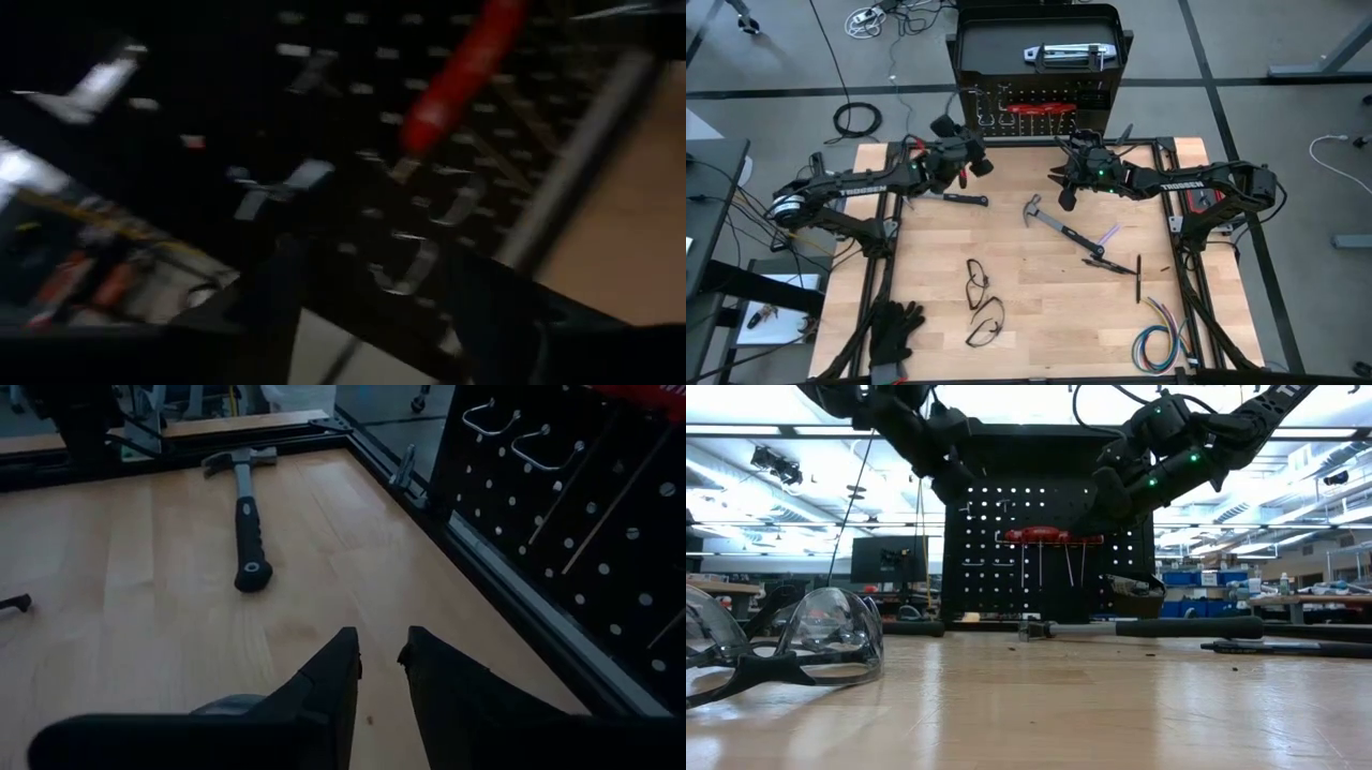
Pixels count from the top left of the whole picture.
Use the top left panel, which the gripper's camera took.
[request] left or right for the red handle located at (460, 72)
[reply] right
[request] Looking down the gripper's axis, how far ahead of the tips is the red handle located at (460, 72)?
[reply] 6.0 in
